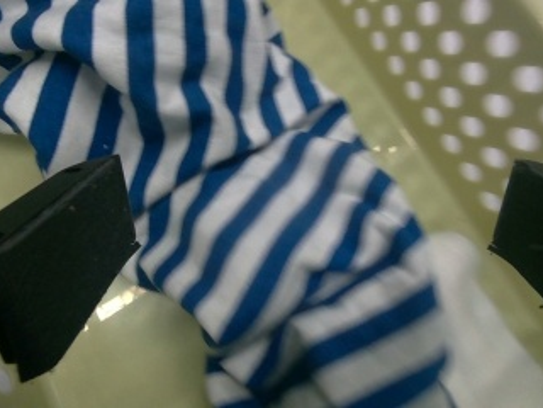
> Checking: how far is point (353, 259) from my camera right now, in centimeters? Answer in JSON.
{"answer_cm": 12.2}
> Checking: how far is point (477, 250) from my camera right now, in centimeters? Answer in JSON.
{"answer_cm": 16.5}
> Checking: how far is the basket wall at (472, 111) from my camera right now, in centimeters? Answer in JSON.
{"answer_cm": 14.6}
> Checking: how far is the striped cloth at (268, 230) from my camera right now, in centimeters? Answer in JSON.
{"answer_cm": 12.5}
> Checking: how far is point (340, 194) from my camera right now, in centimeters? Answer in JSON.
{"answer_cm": 13.5}
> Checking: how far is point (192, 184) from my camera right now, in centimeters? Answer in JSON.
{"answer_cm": 13.6}
